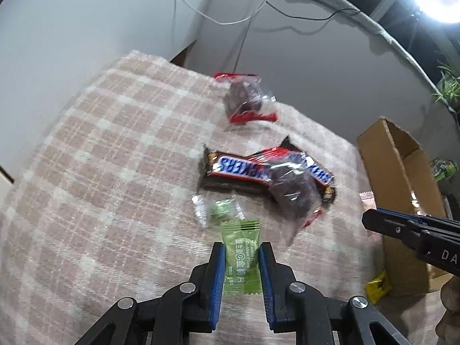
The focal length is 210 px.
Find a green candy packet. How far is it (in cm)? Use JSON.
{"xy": [240, 257], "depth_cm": 12.0}
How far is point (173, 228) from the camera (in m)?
0.144
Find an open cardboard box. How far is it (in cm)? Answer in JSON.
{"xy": [396, 181], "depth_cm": 20.8}
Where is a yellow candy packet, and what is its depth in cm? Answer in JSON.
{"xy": [378, 285], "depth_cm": 18.3}
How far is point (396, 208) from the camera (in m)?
0.206
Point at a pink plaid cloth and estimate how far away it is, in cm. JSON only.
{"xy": [95, 173], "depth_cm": 13.7}
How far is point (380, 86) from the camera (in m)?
0.496
